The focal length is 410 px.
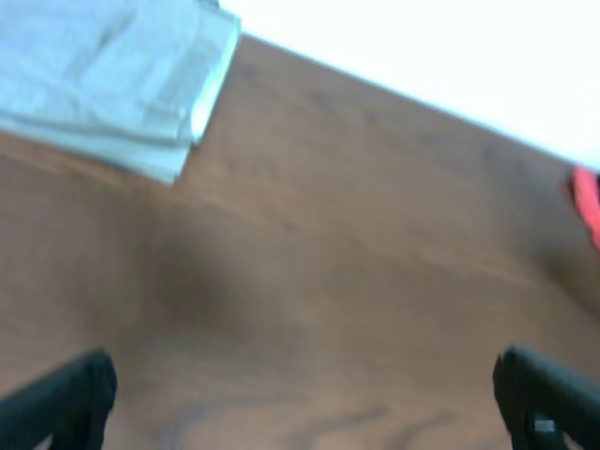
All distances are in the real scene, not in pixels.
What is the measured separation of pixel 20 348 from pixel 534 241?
0.669 m

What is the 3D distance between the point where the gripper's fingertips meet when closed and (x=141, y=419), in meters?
0.267

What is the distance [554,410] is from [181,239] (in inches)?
14.29

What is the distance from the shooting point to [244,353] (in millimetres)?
363

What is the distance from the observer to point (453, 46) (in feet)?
2.076

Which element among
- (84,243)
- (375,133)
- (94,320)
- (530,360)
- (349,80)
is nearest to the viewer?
(530,360)

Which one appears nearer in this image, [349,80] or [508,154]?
[349,80]

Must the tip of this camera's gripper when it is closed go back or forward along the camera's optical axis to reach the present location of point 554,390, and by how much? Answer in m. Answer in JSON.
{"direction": "back", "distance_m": 0.021}

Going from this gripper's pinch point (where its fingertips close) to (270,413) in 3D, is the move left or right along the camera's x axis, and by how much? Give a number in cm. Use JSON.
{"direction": "left", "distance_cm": 2.5}

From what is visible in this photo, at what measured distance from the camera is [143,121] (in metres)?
0.384

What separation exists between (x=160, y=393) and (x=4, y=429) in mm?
285

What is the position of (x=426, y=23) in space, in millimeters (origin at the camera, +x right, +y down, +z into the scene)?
(190, -303, 603)

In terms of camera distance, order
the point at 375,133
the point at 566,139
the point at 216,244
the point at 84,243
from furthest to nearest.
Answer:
the point at 566,139, the point at 375,133, the point at 216,244, the point at 84,243

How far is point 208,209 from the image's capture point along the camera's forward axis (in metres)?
0.428

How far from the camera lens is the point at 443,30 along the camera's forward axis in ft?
2.008

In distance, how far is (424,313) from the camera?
18.45 inches

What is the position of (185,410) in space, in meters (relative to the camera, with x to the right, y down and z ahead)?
(-0.091, 0.147, 0.320)

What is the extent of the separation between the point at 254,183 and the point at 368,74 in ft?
1.094

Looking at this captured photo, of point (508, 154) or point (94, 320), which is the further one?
point (508, 154)

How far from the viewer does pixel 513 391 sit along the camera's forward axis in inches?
3.45

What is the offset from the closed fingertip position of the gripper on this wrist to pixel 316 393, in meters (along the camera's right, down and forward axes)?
(0.015, 0.120, 0.274)

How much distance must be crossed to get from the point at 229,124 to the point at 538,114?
0.590m

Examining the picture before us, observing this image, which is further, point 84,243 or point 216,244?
point 216,244

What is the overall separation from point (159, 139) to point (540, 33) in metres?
0.592

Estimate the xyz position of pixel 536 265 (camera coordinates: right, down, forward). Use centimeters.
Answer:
(35.7, 6.1, 60.4)

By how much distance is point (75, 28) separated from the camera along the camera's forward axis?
401 mm

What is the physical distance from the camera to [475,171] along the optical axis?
2.208ft
